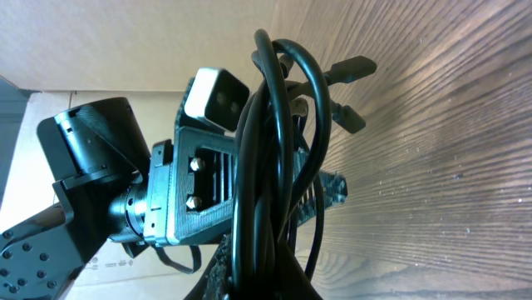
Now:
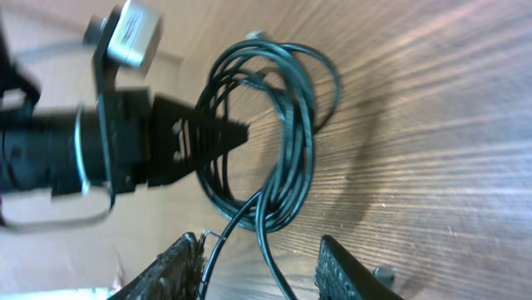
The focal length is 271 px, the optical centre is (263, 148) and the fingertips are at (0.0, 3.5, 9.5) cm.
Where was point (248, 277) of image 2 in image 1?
[369, 296]
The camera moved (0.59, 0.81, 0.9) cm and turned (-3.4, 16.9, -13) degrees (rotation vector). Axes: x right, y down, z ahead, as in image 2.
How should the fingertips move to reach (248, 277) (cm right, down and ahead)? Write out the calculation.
Match in image 1: (369, 296)
Lens distortion: small
With the camera's turn undone = (369, 296) rotated by (3.4, -16.9, 13) degrees = (252, 279)
Parallax in x = 252 - 248 = 4 px, too small to triangulate
Depth by eye: about 33.2 cm
Right of the camera = (x - centre x) * depth / focal length = (248 - 263) * 33.2 / 271 = -1.8 cm
Down from the camera = (y - centre y) * depth / focal length = (277 - 148) * 33.2 / 271 = 15.8 cm
Offset = (right, down, depth) - fingertips = (-1.8, 15.8, 33.2) - (0.0, 3.5, 9.5) = (-1.8, 12.3, 23.7) cm
Between the fingers? no
